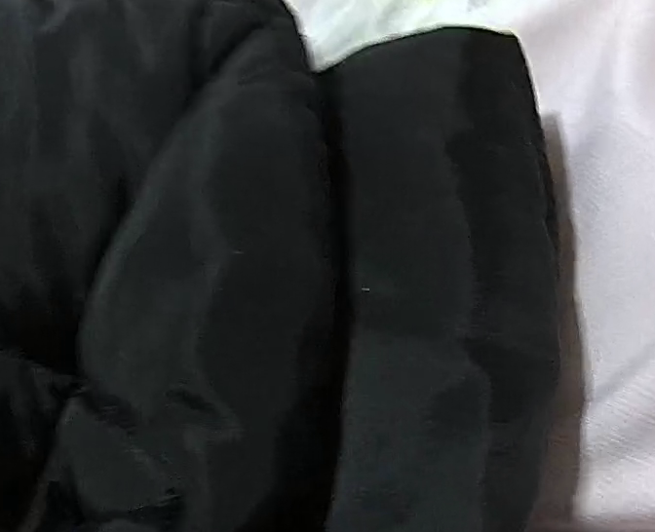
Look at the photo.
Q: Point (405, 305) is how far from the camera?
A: Approx. 0.091 m
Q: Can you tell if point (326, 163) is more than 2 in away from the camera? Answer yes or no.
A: Yes
